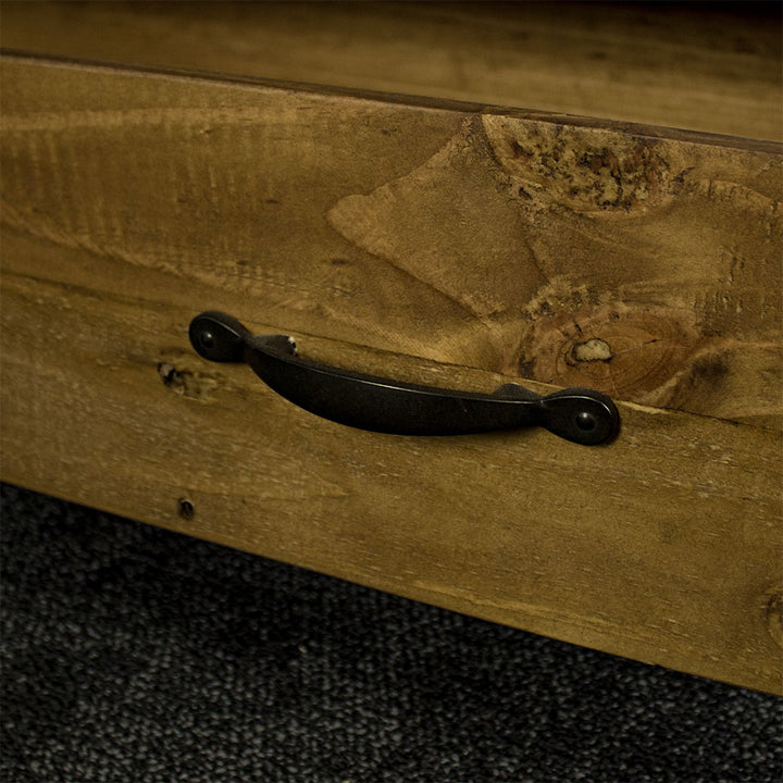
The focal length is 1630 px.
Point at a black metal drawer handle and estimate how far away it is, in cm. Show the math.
Position in the image: (398, 397)
Opposite edges: (193, 345), (613, 433)
Size in the image = √((613 − 193)² + (433 − 345)²) = 429 px
Real size ≈ 13.5 cm
Depth = focal length × real size / size in the image = 1630 × 13.5 / 429 = 51.3 cm
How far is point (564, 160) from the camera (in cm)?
47.4
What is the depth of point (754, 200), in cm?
46.1
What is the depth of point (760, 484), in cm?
50.0
